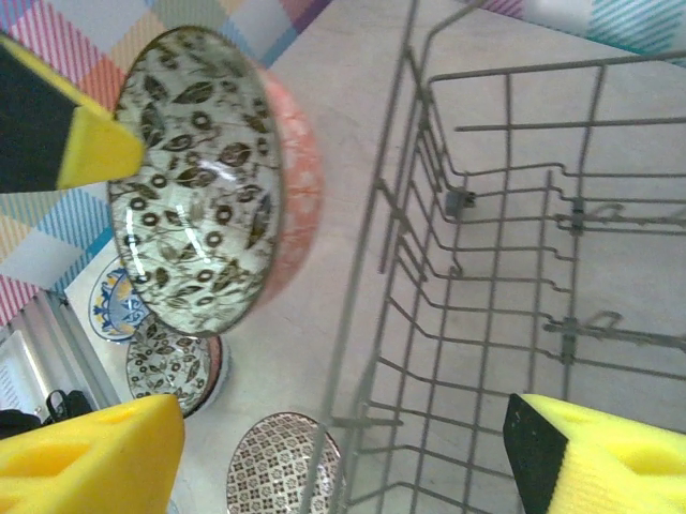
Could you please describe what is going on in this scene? A yellow and black gripper is holding a patterned bowl up beside a grey wire rack on a pale surface. More patterned dishes rest on the surface below, and colourful checked fabric or covering is visible along the edges. Part of a silvery object with a dark cable near it shows at the left.
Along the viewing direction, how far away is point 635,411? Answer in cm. 33.7 centimetres
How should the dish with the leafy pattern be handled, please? Gently, with a steady grip on its rim.
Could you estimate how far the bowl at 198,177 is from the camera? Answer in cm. 21.5 centimetres
